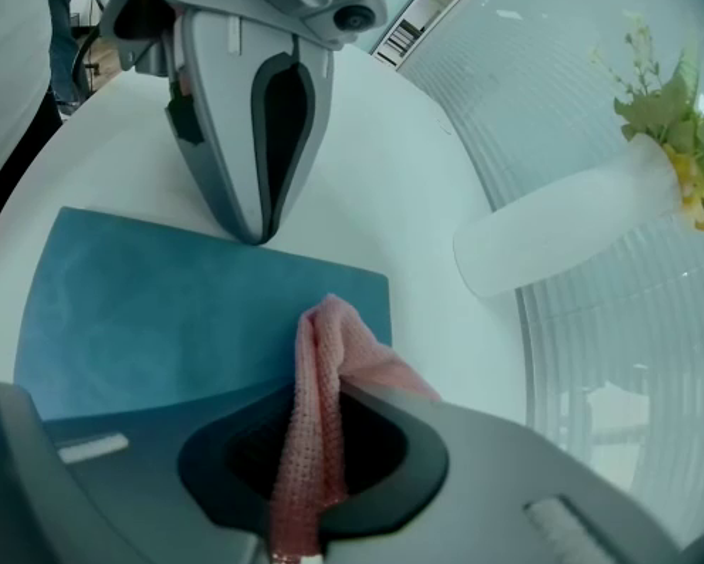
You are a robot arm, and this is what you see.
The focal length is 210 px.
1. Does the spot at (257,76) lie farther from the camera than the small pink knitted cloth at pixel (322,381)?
No.
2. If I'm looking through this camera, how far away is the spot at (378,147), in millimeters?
Maybe 241 millimeters.
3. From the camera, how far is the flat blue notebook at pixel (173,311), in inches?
3.2 inches, roughly.
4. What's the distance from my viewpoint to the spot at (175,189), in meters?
It's 0.099 meters away.
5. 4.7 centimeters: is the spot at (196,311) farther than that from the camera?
Yes.
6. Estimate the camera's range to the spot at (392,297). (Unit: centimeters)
Around 17.5 centimeters.
